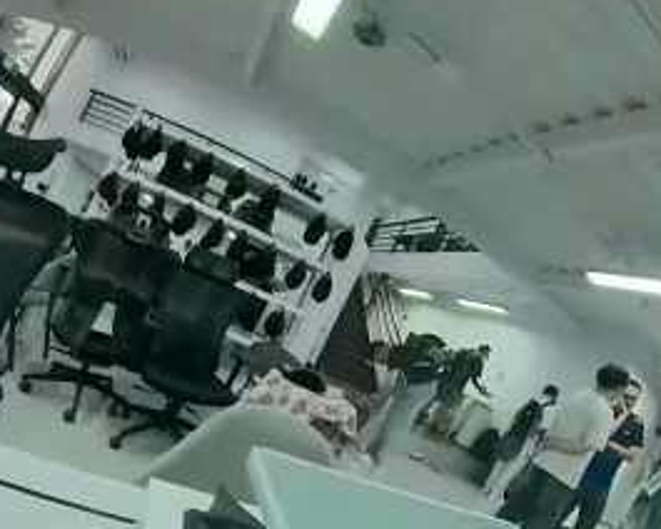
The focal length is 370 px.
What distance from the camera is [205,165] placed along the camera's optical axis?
2754mm

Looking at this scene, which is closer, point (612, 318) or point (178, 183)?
point (178, 183)

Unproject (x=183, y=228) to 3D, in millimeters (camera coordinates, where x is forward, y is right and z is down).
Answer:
(2692, -1042, -298)

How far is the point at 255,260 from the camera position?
2.914 meters

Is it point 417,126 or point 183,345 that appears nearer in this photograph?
point 183,345

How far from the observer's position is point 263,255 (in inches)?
114.25

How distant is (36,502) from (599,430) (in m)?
2.712

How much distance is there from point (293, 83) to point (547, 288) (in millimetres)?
3605

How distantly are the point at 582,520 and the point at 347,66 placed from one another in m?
3.926

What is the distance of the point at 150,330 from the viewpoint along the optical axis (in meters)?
1.724

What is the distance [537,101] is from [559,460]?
7.487 feet

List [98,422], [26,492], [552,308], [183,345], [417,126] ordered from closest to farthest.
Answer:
[26,492] < [98,422] < [183,345] < [417,126] < [552,308]

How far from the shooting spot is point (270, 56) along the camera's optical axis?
127.11 inches

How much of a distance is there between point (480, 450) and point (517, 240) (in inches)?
109.39

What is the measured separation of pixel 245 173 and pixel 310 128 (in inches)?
43.85

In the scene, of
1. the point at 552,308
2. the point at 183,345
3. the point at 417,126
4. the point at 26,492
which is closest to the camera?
the point at 26,492

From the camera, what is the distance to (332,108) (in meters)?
3.701

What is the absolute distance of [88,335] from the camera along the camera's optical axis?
159.7cm

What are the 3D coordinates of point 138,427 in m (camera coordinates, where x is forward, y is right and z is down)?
(1.609, -0.973, 0.767)

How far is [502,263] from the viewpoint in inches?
172.42

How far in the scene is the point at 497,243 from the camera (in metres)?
4.345

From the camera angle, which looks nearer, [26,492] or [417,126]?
[26,492]

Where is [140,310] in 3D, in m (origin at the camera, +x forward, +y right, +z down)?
(1.718, -0.920, 0.182)
